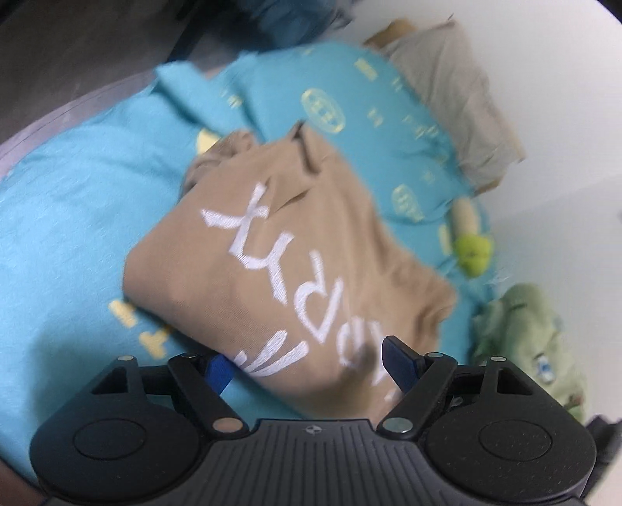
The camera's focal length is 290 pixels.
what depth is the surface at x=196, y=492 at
Approx. 3.8cm
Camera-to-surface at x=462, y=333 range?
Approx. 51.0cm
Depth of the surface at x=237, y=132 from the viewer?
Approx. 18.2cm
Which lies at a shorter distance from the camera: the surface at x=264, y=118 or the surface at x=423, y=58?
The surface at x=264, y=118
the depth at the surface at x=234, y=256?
Approx. 12.7cm
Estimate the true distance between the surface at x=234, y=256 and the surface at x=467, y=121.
Approx. 112.5cm
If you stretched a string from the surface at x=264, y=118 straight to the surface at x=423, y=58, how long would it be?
Approx. 94.3cm
